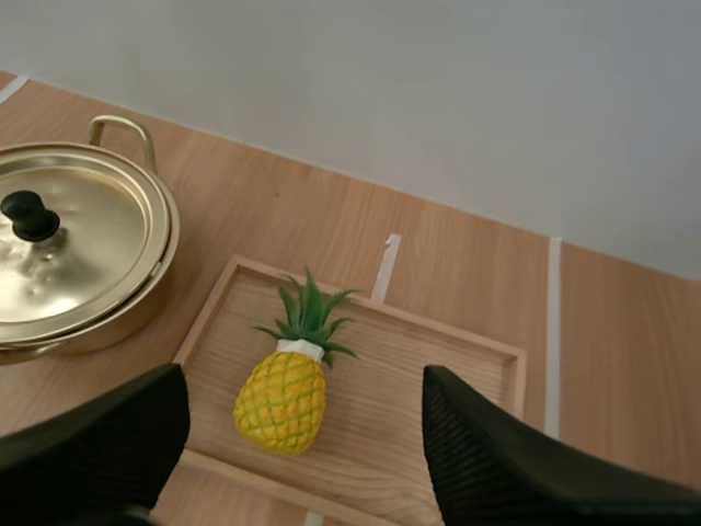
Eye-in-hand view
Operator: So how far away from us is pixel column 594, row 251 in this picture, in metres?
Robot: Depth: 0.443 m.
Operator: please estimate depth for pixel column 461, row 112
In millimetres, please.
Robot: Looks like 356 mm.
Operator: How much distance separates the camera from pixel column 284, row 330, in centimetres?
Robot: Estimated at 29.8 cm.
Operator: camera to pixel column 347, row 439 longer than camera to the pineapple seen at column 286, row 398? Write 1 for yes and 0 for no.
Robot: 1
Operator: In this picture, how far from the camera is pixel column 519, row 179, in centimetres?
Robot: Pixel column 519, row 179 sits about 39.6 cm away.
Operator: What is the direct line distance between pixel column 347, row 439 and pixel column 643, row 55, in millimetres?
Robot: Best guess: 335 mm.
